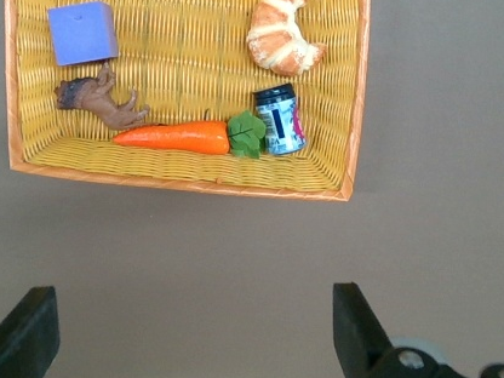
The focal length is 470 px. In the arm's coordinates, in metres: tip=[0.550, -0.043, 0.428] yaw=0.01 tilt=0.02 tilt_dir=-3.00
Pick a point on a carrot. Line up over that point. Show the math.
Carrot: at (199, 136)
Spot straight below the gripper: (223, 132)
Error right in the picture ≈ -0.029 m
Error up in the picture ≈ -0.005 m
Picture right, in the arm's axes = (cos(yaw), sin(yaw)) = (cos(0.01), sin(0.01)) = (1.000, 0.010)
Picture up, in the arm's axes = (-sin(yaw), cos(yaw)) = (-0.010, 1.000)
Move = error right * picture right + error up * picture up = -0.029 * (1.000, 0.010) + (-0.005) * (-0.010, 1.000) = (-0.029, -0.005) m
New position = tip + move = (0.550, -0.043) + (-0.029, -0.005) = (0.521, -0.048) m
Distance to move = sqrt((-0.029)^2 + (-0.005)^2) = 0.029 m
Lined up to begin with (within 0.02 m)? 0.029 >= 0.02, so no
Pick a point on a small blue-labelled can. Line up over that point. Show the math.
Small blue-labelled can: at (275, 103)
Spot straight below the gripper: (223, 132)
Error right in the picture ≈ 0.060 m
Error up in the picture ≈ 0.033 m
Picture right, in the arm's axes = (cos(yaw), sin(yaw)) = (cos(0.01), sin(0.01)) = (1.000, 0.010)
Picture up, in the arm's axes = (-sin(yaw), cos(yaw)) = (-0.010, 1.000)
Move = error right * picture right + error up * picture up = 0.060 * (1.000, 0.010) + 0.033 * (-0.010, 1.000) = (0.060, 0.034) m
New position = tip + move = (0.550, -0.043) + (0.060, 0.034) = (0.610, -0.009) m
Distance to move = sqrt(0.060^2 + 0.034^2) = 0.069 m
Lined up to begin with (within 0.02 m)? 0.069 >= 0.02, so no
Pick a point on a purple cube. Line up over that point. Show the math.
Purple cube: at (81, 27)
Spot straight below the gripper: (223, 132)
Error right in the picture ≈ -0.148 m
Error up in the picture ≈ 0.120 m
Picture right, in the arm's axes = (cos(yaw), sin(yaw)) = (cos(0.01), sin(0.01)) = (1.000, 0.010)
Picture up, in the arm's axes = (-sin(yaw), cos(yaw)) = (-0.010, 1.000)
Move = error right * picture right + error up * picture up = -0.148 * (1.000, 0.010) + 0.120 * (-0.010, 1.000) = (-0.149, 0.119) m
New position = tip + move = (0.550, -0.043) + (-0.149, 0.119) = (0.401, 0.076) m
Distance to move = sqrt((-0.149)^2 + 0.119^2) = 0.191 m
Lined up to begin with (within 0.02 m)? 0.191 >= 0.02, so no
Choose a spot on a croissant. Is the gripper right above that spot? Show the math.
Croissant: at (278, 45)
Spot straight below the gripper: (223, 132)
Error right in the picture ≈ 0.063 m
Error up in the picture ≈ 0.098 m
Picture right, in the arm's axes = (cos(yaw), sin(yaw)) = (cos(0.01), sin(0.01)) = (1.000, 0.010)
Picture up, in the arm's axes = (-sin(yaw), cos(yaw)) = (-0.010, 1.000)
Move = error right * picture right + error up * picture up = 0.063 * (1.000, 0.010) + 0.098 * (-0.010, 1.000) = (0.062, 0.099) m
New position = tip + move = (0.550, -0.043) + (0.062, 0.099) = (0.612, 0.056) m
Distance to move = sqrt(0.062^2 + 0.099^2) = 0.117 m
Lined up (within 0.02 m)? 0.117 >= 0.02, so no
